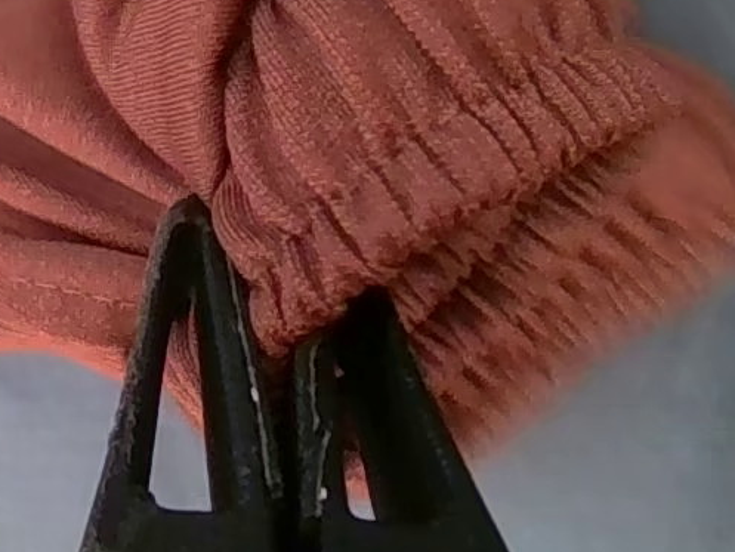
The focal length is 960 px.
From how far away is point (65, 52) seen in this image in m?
0.15

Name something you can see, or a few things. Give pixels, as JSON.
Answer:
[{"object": "ribbed waistband", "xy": [404, 130]}]

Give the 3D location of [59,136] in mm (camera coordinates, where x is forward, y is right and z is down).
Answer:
(154, -52, -23)

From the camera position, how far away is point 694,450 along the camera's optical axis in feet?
0.58

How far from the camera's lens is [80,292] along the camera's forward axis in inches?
6.44

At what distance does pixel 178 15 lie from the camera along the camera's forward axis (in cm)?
13.2

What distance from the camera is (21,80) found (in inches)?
6.13

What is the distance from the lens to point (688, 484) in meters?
0.18

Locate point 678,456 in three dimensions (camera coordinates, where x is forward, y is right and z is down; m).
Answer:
(0.178, 0.052, 0.031)

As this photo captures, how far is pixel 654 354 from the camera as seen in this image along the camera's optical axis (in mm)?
175

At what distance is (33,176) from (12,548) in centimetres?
14.2

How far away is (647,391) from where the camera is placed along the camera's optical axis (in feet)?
0.58

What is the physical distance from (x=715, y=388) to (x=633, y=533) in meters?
0.03

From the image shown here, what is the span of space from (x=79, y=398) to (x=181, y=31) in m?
0.12
